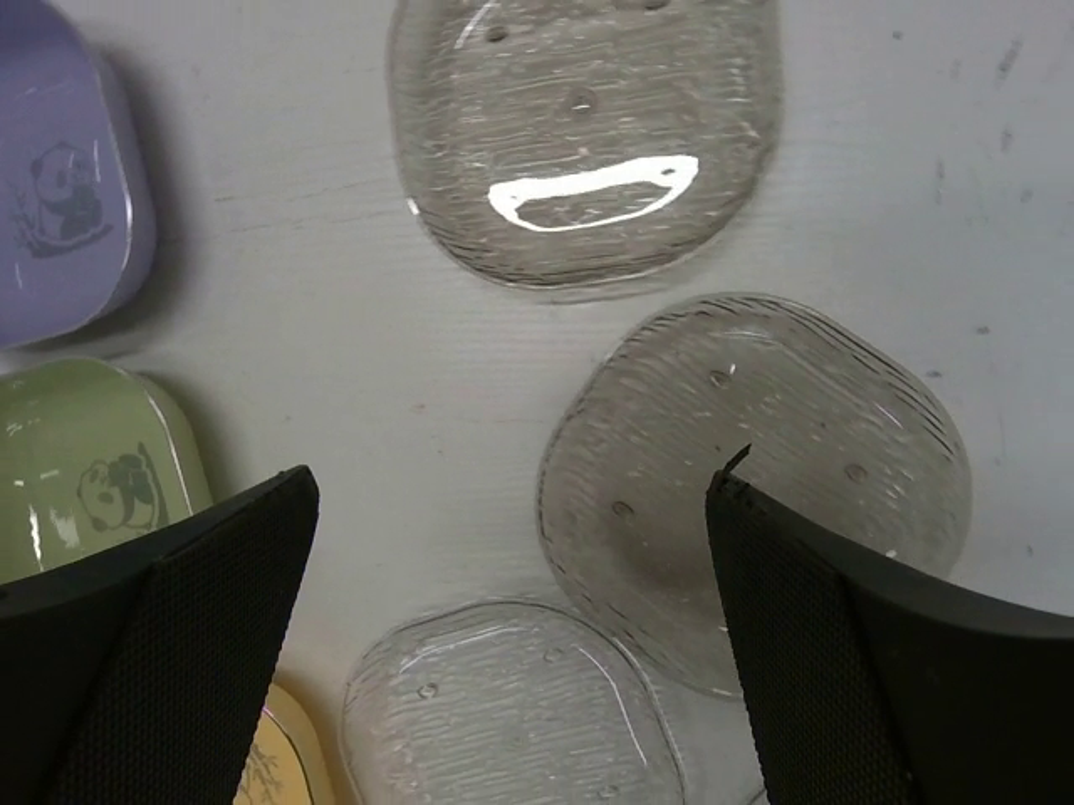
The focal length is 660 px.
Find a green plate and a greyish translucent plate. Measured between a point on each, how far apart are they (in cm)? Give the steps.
Green plate: at (103, 470), depth ≈ 32.6 cm
Greyish translucent plate: at (725, 373), depth ≈ 25.5 cm
Gap in the image plane ≈ 29.4 cm
Depth gap = 32.6 - 25.5 = 7.1 cm
Total distance = √(gap in the image plane² + depth gap²) = √(29.4² + 7.1²) = 30.2 cm
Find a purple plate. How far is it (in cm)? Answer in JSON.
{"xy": [76, 217], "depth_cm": 31.1}
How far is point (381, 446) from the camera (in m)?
0.292
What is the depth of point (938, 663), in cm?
6.4
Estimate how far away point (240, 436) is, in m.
0.307
